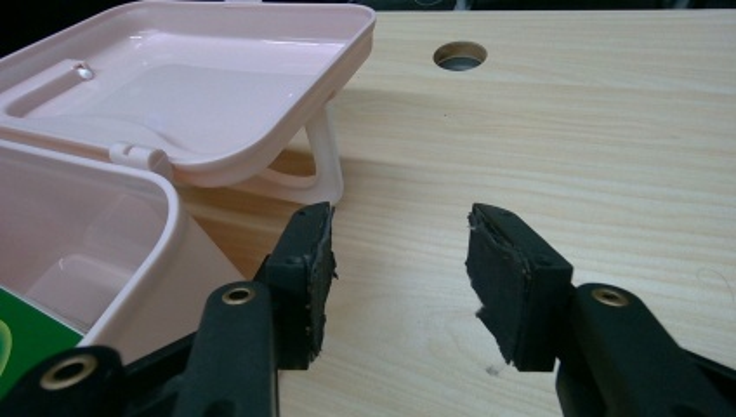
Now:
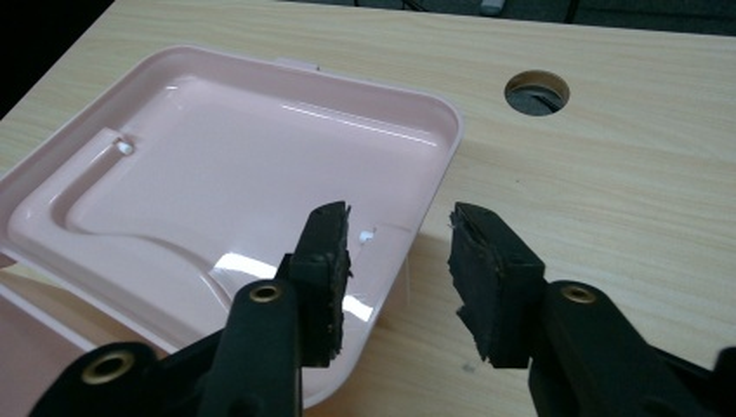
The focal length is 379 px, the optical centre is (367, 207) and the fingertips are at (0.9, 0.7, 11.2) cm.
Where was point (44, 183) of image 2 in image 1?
[4, 92]
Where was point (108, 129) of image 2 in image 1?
[70, 59]
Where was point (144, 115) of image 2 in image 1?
[107, 54]
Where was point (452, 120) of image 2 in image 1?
[366, 18]
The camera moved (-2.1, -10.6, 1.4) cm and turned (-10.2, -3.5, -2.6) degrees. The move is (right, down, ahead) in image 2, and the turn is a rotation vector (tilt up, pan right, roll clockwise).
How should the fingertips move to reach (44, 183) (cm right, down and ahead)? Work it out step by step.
Match in image 1: (4, 92)
Lens distortion: small
Corrected for the turn = (4, 92) rotated by (10.2, 3.5, 2.6) degrees = (28, 6)
Shift in y = 6 − 183 = -177 px
Pixels from centre = 6 − 207 = -201 px
Depth = (focal length × move down − pixels from centre × move ahead) / shift = (379 × (-10.6) − (-201) × 1.4) / (-177) = (-4017.4 − (-281.4)) / (-177) = -3736 / (-177) = 21.1 cm
Right of the camera ≈ -18.2 cm
Down from the camera ≈ -1.4 cm
Offset = (right, down, depth) − fingertips = (-18.2, -1.4, 21.1) − (0.9, 0.7, 11.2) = (-19.1, -2.1, 9.9) cm
Would the fingertips close on that exact spot? no
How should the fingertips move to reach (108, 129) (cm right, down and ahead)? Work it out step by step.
Match in image 1: (70, 59)
Lens distortion: small
Corrected for the turn = (70, 59) rotated by (10.2, 3.5, 2.6) degrees = (89, -30)
Shift in y = -30 − 129 = -159 px
Pixels from centre = -30 − 207 = -237 px
Depth = (focal length × move down − pixels from centre × move ahead) / shift = (379 × (-10.6) − (-237) × 1.4) / (-159) = (-4017.4 − (-331.8)) / (-159) = -3685.6 / (-159) = 23.2 cm
Right of the camera ≈ -16.0 cm
Down from the camera ≈ -4.9 cm
Offset = (right, down, depth) − fingertips = (-16.0, -4.9, 23.2) − (0.9, 0.7, 11.2) = (-16.9, -5.6, 12.0) cm
Would the fingertips close on that exact spot? no
